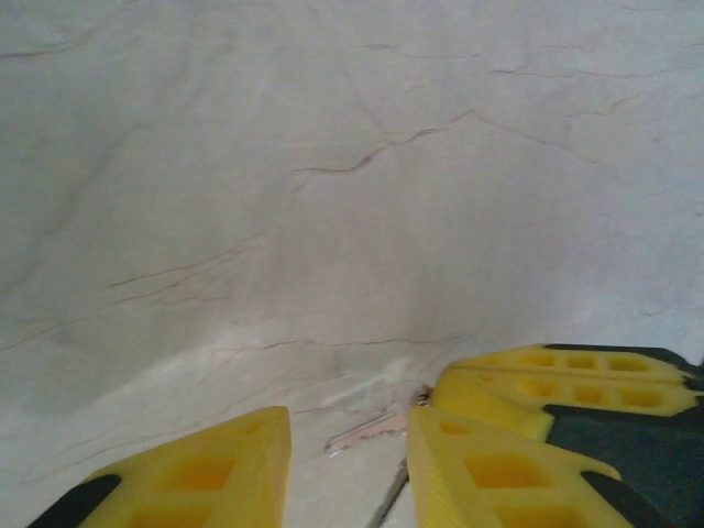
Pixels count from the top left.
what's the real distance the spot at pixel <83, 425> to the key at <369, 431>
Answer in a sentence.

The segment joining the spot at pixel <83, 425> and the key at <369, 431> has a length of 0.092 m.

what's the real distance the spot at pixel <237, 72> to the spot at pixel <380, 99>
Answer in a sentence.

The segment joining the spot at pixel <237, 72> and the spot at pixel <380, 99> has a length of 0.043 m.

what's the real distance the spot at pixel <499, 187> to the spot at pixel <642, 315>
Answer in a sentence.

The segment joining the spot at pixel <499, 187> and the spot at pixel <642, 315> has a length of 0.174 m.

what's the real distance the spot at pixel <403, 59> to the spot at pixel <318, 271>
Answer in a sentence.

The segment joining the spot at pixel <403, 59> and the spot at pixel <318, 271> has a length of 0.067 m.

